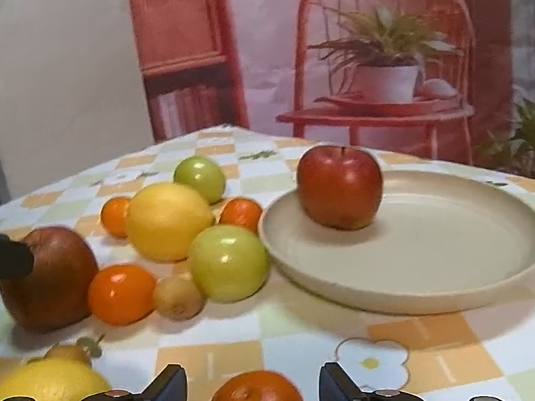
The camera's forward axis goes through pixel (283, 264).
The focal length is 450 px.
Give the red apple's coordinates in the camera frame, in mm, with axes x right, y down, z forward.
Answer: (58, -54, 299)
